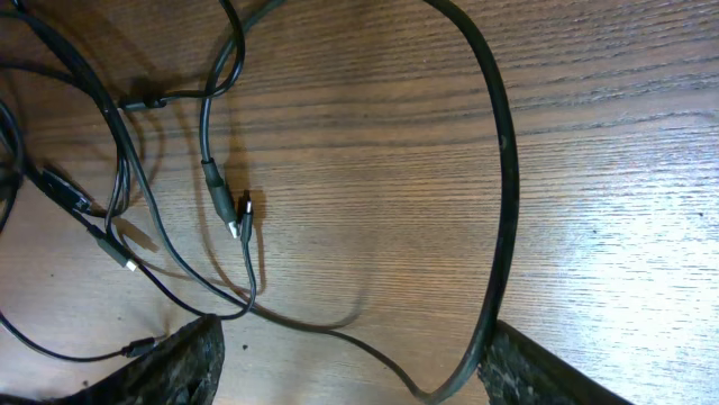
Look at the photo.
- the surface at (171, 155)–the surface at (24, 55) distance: 9.5 cm
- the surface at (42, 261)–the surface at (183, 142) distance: 21.9 cm
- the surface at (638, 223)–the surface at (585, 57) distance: 7.4 cm
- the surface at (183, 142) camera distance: 19.7 cm
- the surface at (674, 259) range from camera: 15.4 cm
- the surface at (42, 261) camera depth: 30.5 cm
